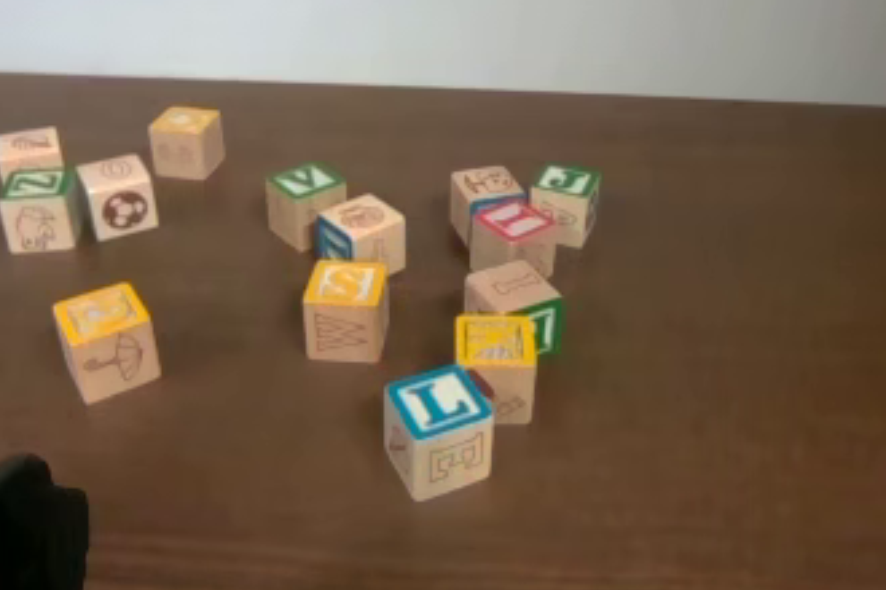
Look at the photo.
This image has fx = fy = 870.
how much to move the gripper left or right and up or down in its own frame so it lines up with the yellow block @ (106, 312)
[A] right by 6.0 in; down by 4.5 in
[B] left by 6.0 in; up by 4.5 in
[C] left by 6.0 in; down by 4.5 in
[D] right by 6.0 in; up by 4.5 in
C

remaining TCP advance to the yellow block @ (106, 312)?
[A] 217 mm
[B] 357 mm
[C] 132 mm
A

